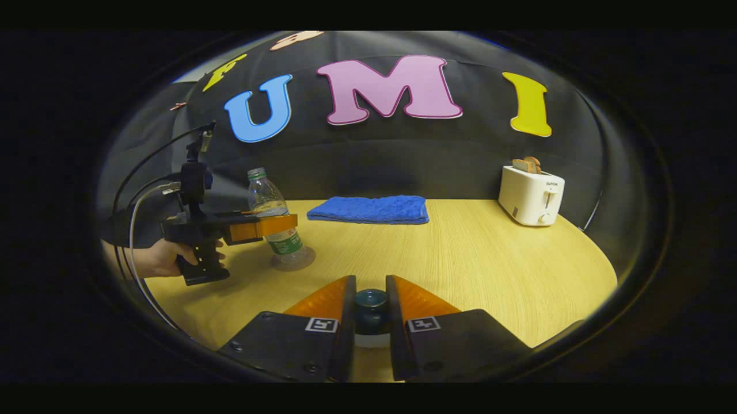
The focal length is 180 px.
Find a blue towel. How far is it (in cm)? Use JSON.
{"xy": [400, 209], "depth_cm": 47.6}
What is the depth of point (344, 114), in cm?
38.7
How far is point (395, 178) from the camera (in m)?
0.526
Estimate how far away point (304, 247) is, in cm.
34.0
